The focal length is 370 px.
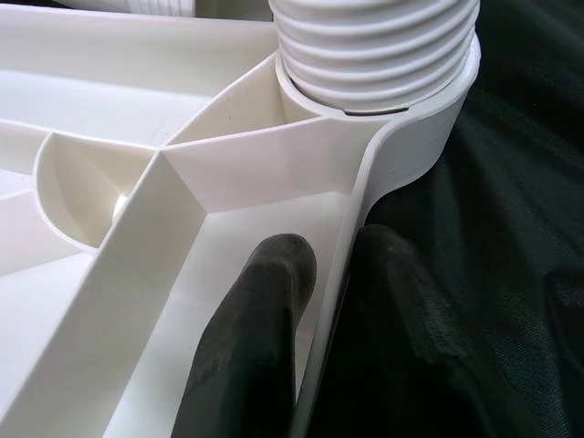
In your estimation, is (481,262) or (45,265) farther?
(45,265)

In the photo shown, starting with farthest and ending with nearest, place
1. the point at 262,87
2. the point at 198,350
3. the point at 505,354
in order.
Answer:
the point at 262,87 → the point at 505,354 → the point at 198,350

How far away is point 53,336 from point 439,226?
11.2 cm

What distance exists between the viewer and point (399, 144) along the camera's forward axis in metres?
0.10

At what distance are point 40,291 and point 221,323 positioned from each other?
0.351 ft

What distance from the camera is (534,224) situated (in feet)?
0.37

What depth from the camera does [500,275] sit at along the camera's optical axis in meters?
0.10

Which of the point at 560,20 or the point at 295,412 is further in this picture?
the point at 560,20

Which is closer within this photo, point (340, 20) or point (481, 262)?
point (340, 20)

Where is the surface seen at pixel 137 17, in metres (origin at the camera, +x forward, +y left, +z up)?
(0.136, 0.058, 0.073)

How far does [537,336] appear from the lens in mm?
97

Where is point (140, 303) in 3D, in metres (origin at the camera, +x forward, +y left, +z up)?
(0.115, 0.048, -0.027)

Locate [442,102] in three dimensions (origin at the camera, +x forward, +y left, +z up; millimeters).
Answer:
(93, -37, 29)

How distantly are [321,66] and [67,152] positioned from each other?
9.4 cm

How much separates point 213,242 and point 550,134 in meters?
0.12

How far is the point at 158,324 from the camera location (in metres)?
0.12

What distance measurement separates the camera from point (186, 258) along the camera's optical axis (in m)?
0.13

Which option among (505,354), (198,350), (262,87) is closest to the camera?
(198,350)

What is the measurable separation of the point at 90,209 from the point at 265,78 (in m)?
0.08

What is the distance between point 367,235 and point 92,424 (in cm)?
9.3

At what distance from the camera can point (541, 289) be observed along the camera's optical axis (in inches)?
4.00

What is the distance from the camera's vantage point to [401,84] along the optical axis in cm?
8.9

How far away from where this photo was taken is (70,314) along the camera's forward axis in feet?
0.31
